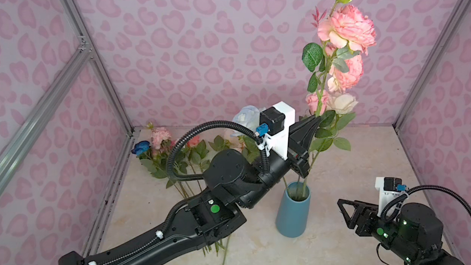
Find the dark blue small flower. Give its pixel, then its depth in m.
(142, 147), 1.070 m
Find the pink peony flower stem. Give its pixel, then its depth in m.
(159, 135), 1.046 m
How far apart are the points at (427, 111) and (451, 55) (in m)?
0.214
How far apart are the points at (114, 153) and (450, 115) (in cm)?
127.1
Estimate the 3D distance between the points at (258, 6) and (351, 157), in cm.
65.0
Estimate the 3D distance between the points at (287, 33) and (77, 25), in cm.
67.1
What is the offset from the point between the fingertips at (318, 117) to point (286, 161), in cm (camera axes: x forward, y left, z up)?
-3.4, 6.2, -7.8
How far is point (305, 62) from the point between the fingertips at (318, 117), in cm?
13.3
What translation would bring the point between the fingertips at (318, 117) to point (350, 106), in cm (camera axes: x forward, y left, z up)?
15.3, -11.2, 4.4
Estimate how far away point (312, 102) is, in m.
0.664
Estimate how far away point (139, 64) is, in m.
1.037
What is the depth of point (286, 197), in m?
0.772
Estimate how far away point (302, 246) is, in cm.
89.6
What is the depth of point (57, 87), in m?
0.793
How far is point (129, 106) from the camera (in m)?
1.186
